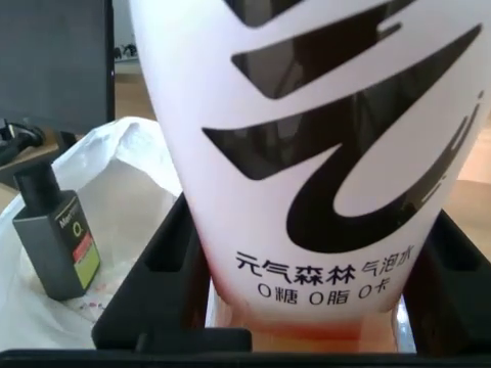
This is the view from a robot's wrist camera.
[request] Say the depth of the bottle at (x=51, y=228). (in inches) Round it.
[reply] 12 inches
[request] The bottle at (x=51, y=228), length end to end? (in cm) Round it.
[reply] 14 centimeters
